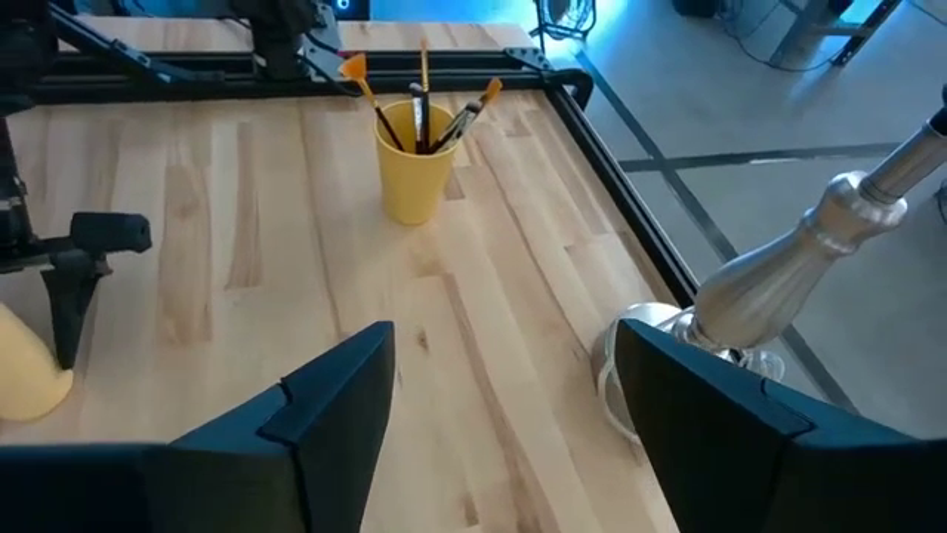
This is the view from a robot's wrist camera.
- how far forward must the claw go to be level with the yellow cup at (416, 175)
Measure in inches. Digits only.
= 13.8
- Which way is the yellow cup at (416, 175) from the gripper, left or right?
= left
